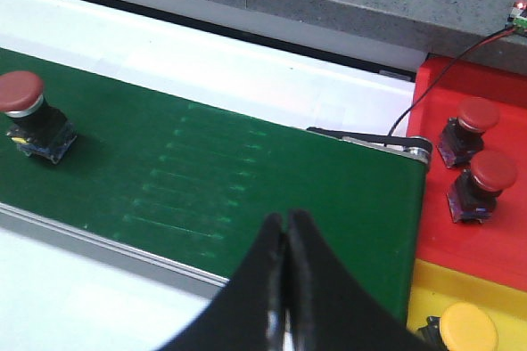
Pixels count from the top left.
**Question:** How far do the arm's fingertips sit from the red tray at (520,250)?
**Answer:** 36.7 cm.

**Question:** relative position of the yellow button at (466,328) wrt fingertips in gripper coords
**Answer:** 11.8 cm to the right, 15.6 cm down, 13.0 cm forward.

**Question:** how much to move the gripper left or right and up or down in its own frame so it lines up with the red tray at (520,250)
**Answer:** 21.2 cm to the right, 17.6 cm down.

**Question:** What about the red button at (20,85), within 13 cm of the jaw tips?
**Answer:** No.

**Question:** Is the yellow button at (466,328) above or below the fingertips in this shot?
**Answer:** Below.

